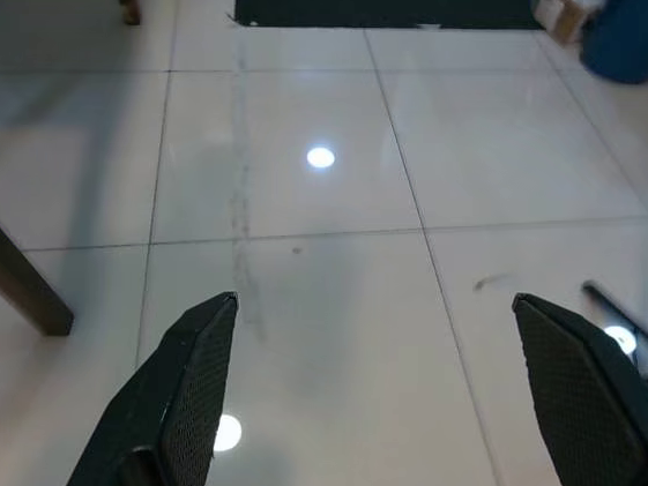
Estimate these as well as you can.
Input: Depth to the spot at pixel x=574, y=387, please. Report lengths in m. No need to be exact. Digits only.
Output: 0.08
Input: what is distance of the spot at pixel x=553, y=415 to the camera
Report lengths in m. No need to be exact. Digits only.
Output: 0.09
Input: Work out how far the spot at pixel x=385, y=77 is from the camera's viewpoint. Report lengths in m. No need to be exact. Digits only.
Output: 1.24
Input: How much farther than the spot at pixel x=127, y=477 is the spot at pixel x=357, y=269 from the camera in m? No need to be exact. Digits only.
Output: 0.83
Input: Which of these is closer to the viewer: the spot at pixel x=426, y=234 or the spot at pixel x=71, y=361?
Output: spot at pixel x=71, y=361
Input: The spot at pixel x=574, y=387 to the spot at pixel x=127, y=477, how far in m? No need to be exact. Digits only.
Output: 0.08
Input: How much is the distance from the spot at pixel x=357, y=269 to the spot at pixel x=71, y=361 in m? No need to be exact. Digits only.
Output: 0.52
